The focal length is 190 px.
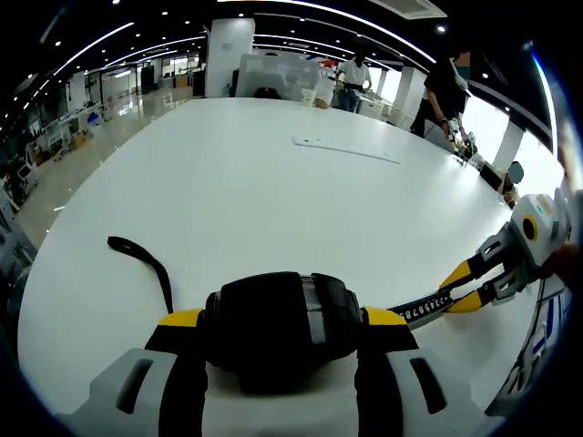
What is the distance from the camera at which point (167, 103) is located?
3.249 meters

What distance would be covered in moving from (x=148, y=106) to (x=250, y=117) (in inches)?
178.40

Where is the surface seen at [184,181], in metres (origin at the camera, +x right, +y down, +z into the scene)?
(-0.154, -0.061, 0.254)

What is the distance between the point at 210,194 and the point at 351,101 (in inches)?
113.72

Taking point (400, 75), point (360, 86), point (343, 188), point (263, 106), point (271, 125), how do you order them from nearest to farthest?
point (343, 188), point (271, 125), point (263, 106), point (360, 86), point (400, 75)

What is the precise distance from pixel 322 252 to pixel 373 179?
8.75 inches

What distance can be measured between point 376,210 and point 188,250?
0.845 ft

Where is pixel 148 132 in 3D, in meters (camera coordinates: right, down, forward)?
(-0.398, -0.258, 0.402)

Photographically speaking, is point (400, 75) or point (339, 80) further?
point (400, 75)

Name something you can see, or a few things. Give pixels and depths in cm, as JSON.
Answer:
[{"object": "black tape measure case", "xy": [278, 315], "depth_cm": 6.7}]

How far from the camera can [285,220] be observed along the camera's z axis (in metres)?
0.225

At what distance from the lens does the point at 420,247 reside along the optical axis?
227 mm

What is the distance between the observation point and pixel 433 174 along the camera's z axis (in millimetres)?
473

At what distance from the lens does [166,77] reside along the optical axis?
10.701 feet

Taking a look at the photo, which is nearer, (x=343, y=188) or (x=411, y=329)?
(x=411, y=329)

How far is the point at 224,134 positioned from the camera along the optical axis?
399 millimetres

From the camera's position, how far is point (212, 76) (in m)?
3.438

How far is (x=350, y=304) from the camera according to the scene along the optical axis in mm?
80
